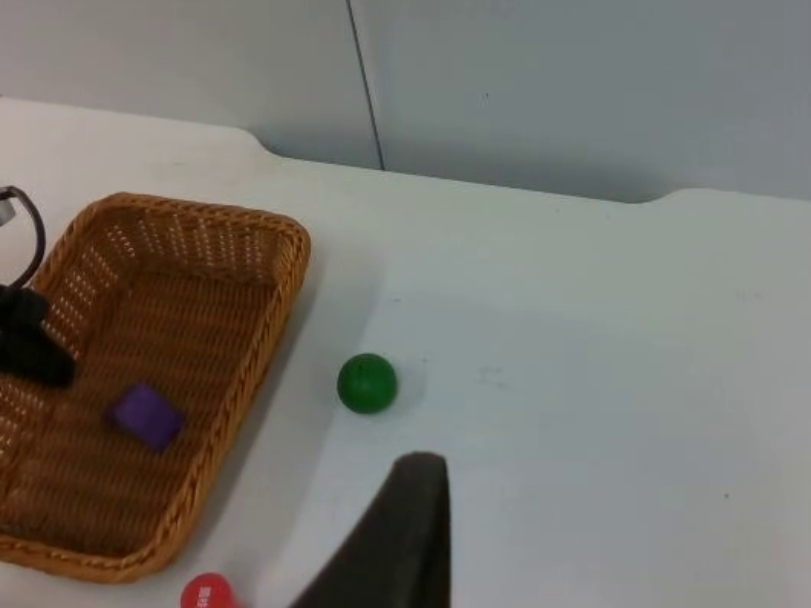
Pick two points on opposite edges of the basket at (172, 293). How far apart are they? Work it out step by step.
Actual span ≈ 29.1 cm
Endpoints: (63, 575), (196, 204)
Span in pixels = √((196 - 63)² + (575 - 204)²) = 394 px
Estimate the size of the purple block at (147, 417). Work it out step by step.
Actual span ≈ 4.6 cm
Endpoints: (123, 397), (173, 439)
Span in pixels = √((173 - 123)² + (439 - 397)²) = 65 px
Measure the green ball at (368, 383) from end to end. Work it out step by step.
Actual span ≈ 4.3 cm
Endpoints: (337, 383), (397, 383)
Span in pixels = 397 - 337 = 60 px
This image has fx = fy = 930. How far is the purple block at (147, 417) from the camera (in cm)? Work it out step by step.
Depth = focal length × actual span / span in pixels = 930 × 4.6 / 65 = 65.8 cm
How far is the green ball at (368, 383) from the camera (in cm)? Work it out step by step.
Depth = focal length × actual span / span in pixels = 930 × 4.3 / 60 = 66.7 cm
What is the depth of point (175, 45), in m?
0.841
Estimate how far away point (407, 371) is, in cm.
71.3
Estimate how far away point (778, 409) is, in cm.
67.6
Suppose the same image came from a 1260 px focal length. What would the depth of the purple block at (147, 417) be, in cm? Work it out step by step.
Depth = focal length × actual span / span in pixels = 1260 × 4.6 / 65 = 89.2 cm
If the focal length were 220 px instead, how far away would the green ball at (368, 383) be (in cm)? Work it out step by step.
Depth = focal length × actual span / span in pixels = 220 × 4.3 / 60 = 15.8 cm
